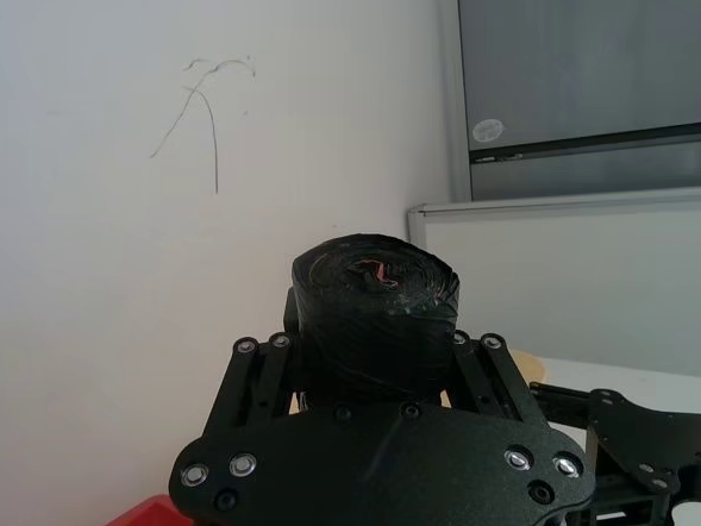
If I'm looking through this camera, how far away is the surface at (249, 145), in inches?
19.6 in
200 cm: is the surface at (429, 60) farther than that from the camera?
No
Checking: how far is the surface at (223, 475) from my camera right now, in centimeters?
10.5 cm
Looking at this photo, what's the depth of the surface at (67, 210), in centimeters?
35.6 cm
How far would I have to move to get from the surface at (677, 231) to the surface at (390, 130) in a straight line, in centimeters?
48.3 cm
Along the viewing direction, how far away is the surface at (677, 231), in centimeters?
73.1 cm
